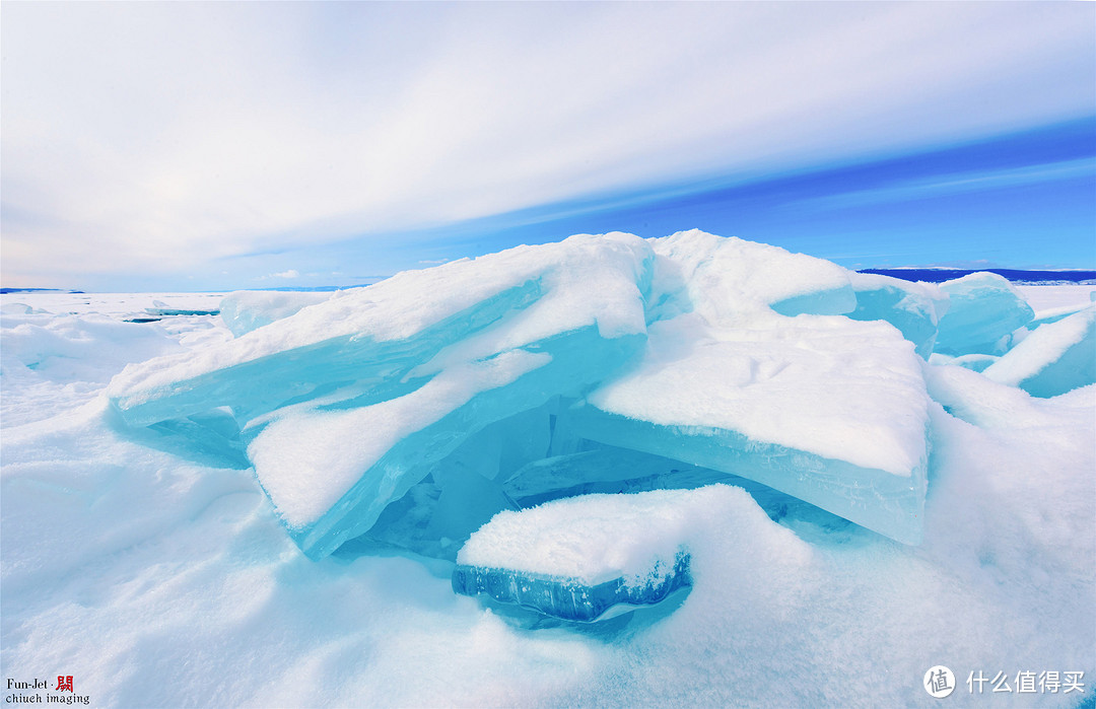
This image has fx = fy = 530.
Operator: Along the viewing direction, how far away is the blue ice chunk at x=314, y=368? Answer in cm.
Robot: approx. 168.0 centimeters
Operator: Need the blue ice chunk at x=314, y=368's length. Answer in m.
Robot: approx. 1.363 meters
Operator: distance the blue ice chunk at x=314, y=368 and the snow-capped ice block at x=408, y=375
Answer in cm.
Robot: approx. 30.1 centimeters
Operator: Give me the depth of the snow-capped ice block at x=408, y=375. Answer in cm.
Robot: approx. 167.0 centimeters
